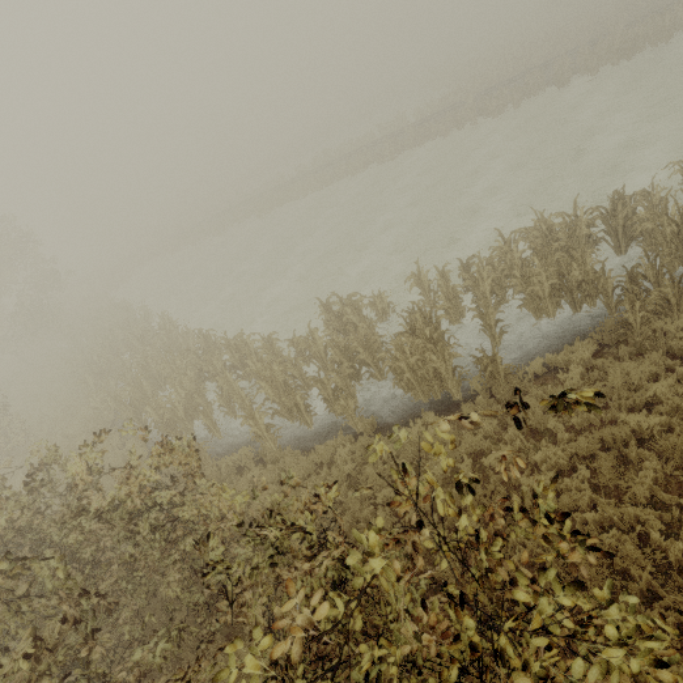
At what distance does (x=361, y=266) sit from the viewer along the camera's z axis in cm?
1985

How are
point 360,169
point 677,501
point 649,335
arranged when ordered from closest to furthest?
point 677,501 → point 649,335 → point 360,169

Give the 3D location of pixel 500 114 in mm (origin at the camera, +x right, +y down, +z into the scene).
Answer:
(10861, -15672, 28593)

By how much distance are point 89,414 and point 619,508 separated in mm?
18861

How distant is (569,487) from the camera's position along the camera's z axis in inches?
282

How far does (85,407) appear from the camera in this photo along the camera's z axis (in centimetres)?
1773

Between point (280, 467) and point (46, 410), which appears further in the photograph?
point (46, 410)

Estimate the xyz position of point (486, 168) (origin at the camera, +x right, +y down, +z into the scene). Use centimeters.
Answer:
(787, -957, 2295)

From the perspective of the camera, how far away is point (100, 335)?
75.2ft

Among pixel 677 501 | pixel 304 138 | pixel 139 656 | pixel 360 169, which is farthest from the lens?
pixel 304 138

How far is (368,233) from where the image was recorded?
2301 centimetres

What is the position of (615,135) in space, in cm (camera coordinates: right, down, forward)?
(1215, -923, 1889)

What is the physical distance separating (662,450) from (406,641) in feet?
18.7

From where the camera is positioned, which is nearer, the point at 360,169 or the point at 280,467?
the point at 280,467

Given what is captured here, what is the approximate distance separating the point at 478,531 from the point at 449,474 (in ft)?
17.7

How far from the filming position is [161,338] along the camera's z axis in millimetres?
19484

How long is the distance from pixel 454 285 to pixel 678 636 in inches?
375

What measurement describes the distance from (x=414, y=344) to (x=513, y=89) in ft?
86.9

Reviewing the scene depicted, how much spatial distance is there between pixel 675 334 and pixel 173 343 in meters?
18.2

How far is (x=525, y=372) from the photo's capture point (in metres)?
9.72

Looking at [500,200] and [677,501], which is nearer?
[677,501]
